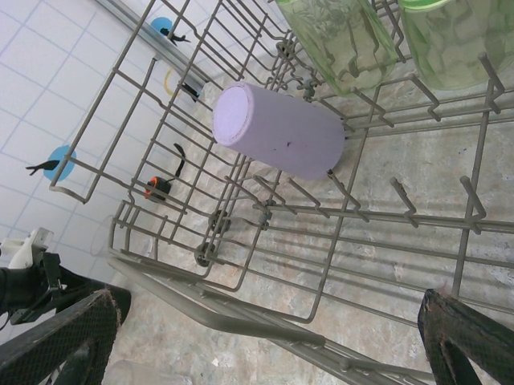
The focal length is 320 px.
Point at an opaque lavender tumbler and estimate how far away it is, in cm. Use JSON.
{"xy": [293, 135], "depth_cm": 29.9}
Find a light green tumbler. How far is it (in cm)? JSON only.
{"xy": [446, 31], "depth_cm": 23.3}
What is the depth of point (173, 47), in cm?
80.2
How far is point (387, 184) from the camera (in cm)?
32.9
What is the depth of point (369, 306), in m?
0.287
